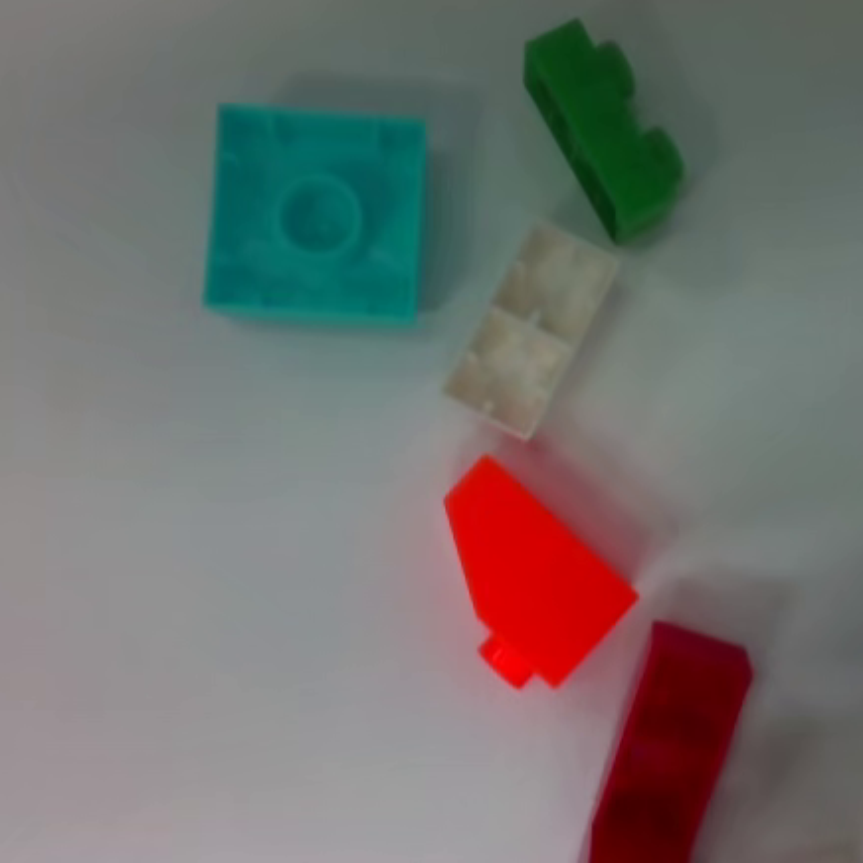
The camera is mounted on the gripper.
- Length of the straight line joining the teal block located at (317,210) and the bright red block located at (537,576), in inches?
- About 2.6 in.
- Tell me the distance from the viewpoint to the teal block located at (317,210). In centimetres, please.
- About 18.6 cm from the camera.
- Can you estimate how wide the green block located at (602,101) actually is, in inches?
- I'd estimate 0.6 in.
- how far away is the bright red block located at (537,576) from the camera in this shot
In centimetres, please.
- 17.9 cm or so.
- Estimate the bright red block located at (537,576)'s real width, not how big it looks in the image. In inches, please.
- Something like 0.7 in.
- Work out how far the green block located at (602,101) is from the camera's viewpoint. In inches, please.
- Looks like 7.3 in.
